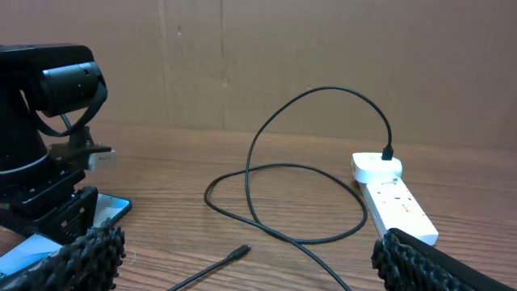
For the fingertips to be even with the power strip seen at 397,198, the arm must advance 9in.
The side of the gripper that the power strip seen at 397,198 is on is the right.
